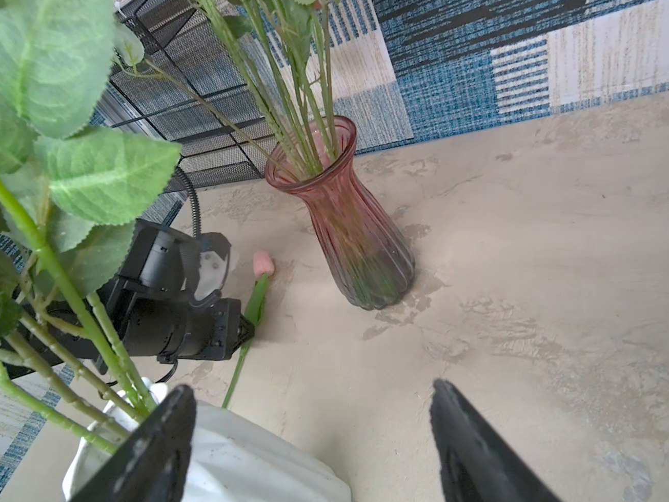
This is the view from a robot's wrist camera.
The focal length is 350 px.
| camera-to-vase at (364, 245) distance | 15.3 inches |
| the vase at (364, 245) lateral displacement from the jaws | right 2.2 inches |
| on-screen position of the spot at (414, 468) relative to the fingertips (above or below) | below |
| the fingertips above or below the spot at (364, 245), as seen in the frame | below |
